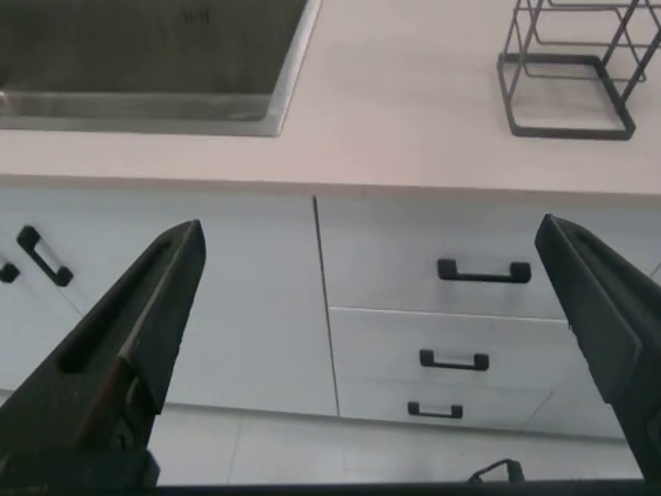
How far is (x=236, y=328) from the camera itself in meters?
0.655

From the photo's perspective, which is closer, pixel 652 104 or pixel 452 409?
pixel 652 104

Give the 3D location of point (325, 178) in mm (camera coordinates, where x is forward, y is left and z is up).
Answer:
(414, 4, 64)

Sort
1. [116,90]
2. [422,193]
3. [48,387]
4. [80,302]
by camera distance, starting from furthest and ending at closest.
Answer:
[116,90] > [80,302] > [422,193] > [48,387]

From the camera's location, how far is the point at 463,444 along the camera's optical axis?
972mm

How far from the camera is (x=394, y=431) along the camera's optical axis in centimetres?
99.7

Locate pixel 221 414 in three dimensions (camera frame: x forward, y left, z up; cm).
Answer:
(103.7, 25.3, -38.4)

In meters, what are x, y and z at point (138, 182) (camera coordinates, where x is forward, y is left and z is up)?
(0.427, 0.181, 0.062)

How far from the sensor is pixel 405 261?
0.496m

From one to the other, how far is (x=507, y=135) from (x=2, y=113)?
87.1 centimetres

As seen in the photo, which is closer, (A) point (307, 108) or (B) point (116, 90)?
(A) point (307, 108)

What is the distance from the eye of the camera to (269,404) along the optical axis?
0.904 m

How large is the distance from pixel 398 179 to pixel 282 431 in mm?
785

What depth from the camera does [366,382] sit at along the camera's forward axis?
0.773m

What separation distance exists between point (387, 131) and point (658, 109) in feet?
1.013

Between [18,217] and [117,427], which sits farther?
[18,217]

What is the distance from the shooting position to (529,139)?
44.8 centimetres

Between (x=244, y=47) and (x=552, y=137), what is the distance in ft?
1.736

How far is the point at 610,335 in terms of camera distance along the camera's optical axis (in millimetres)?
93

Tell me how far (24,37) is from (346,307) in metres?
0.741

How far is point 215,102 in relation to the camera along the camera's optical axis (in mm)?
803

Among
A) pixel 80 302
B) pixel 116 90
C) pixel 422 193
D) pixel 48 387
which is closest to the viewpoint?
pixel 48 387

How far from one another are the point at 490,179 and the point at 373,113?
0.148 metres
